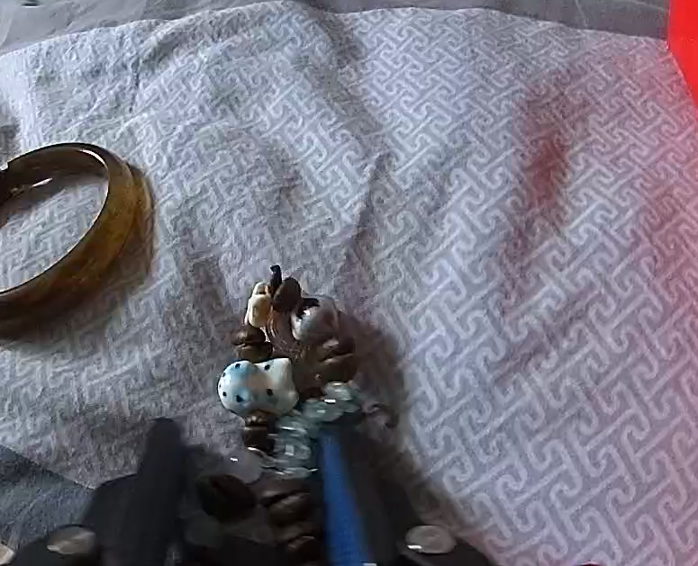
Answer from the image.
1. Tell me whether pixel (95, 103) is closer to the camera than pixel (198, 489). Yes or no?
No.
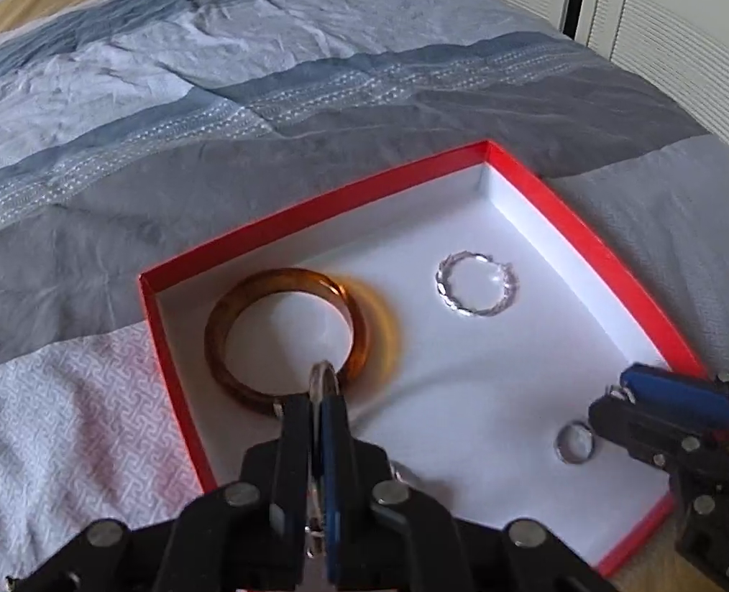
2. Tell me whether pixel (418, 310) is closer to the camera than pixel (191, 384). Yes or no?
No.
